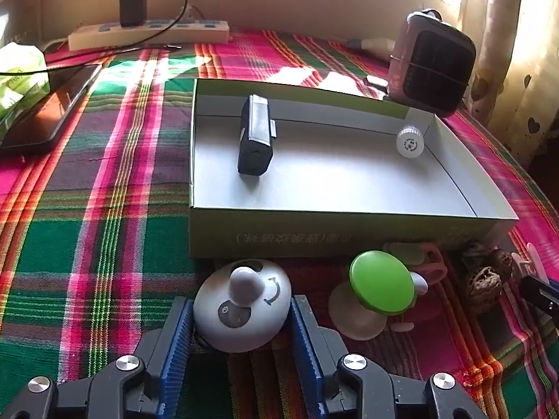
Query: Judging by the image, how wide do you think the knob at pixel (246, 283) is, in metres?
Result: 0.013 metres
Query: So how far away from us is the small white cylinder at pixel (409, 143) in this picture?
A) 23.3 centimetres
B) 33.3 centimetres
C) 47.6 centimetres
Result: A) 23.3 centimetres
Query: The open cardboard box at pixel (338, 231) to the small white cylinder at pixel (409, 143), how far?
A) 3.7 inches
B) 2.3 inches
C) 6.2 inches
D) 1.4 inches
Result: C) 6.2 inches
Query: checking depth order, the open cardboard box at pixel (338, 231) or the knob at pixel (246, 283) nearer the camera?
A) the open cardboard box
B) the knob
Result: B) the knob
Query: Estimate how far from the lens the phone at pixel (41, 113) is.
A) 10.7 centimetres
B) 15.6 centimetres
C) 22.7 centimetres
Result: C) 22.7 centimetres
